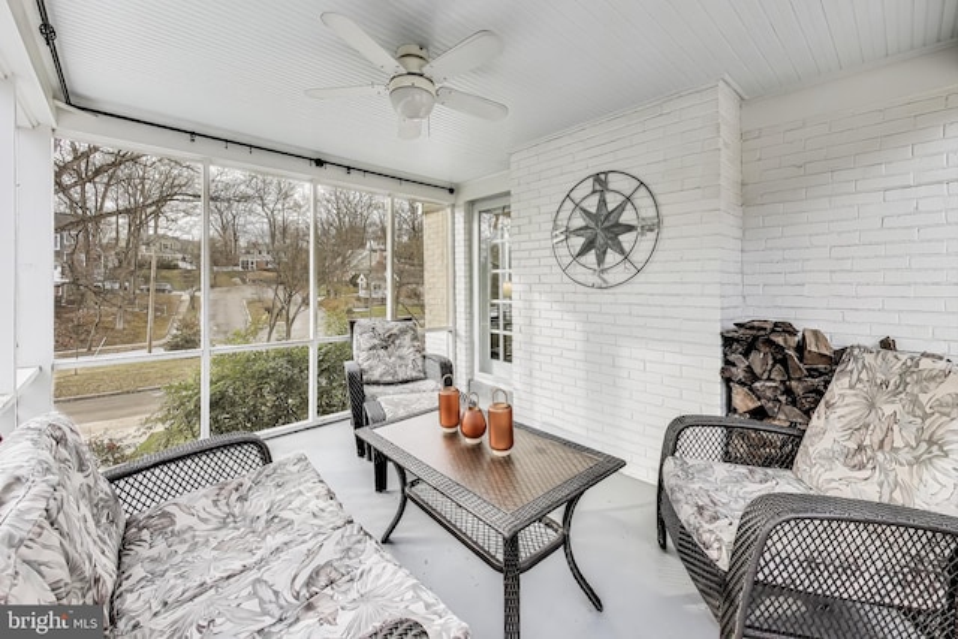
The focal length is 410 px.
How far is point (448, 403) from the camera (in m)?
2.096
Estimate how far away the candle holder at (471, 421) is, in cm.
193.2
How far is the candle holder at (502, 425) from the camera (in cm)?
180.4
